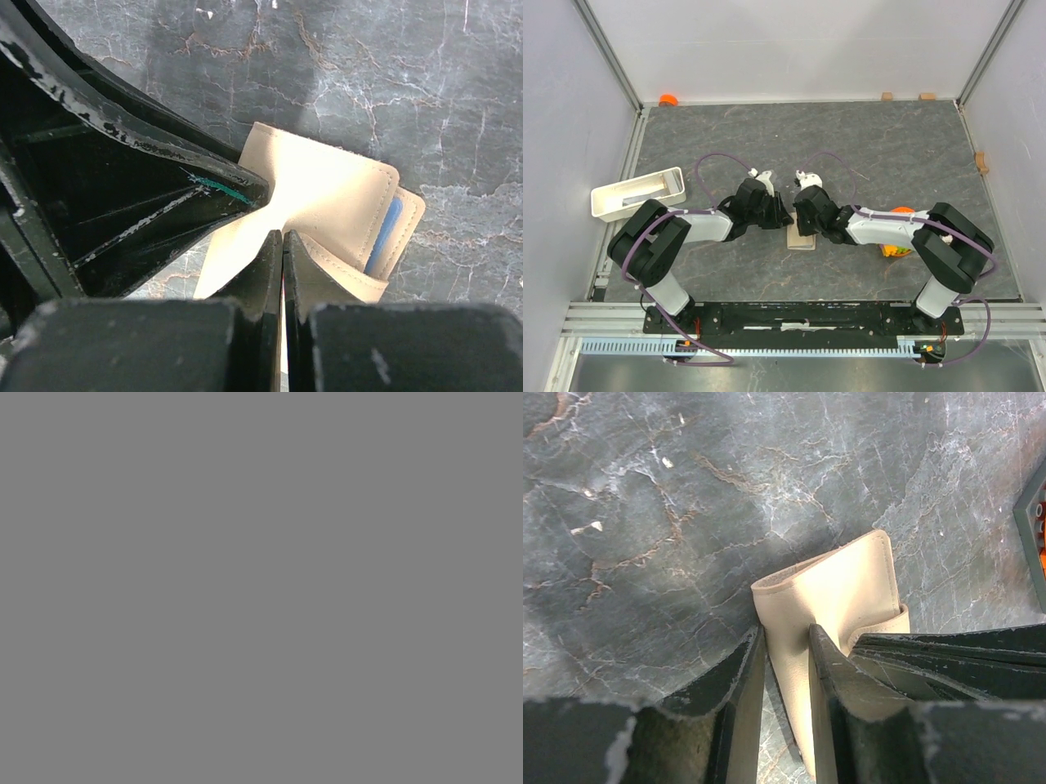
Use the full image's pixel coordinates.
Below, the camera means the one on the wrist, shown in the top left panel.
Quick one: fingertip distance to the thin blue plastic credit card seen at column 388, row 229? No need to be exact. Something like 5 cm.
